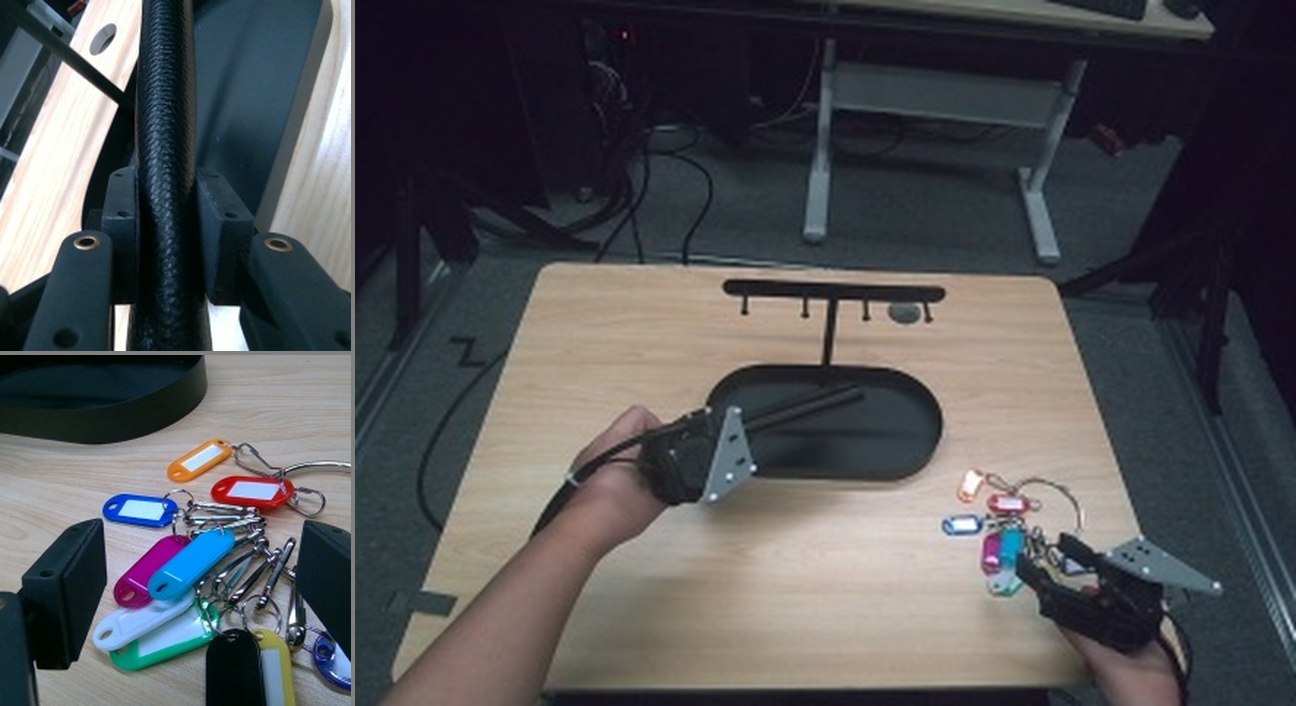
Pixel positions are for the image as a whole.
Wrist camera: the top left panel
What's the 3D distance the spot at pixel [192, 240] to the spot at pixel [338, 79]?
Approximately 18.8 cm

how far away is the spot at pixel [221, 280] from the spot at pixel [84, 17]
Approximately 51.1 cm

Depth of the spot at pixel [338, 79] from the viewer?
Approximately 22.6 cm

